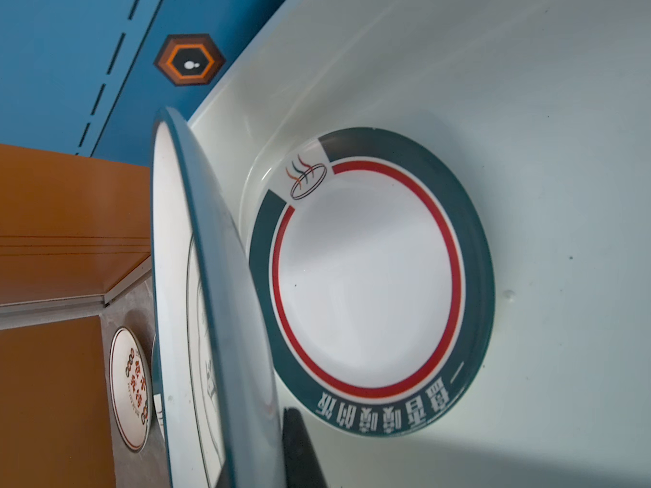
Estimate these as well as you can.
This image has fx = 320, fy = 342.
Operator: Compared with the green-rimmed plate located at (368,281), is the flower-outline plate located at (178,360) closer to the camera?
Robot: Yes.
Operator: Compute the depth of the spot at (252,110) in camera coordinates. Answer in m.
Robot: Close to 0.237 m.
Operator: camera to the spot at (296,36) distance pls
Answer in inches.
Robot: Maybe 7.4 in.
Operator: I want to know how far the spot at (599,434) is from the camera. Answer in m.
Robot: Somewhere near 0.175 m.
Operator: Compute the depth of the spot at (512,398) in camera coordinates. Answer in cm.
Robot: That's 19.5 cm.
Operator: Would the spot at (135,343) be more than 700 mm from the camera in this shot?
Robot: No.
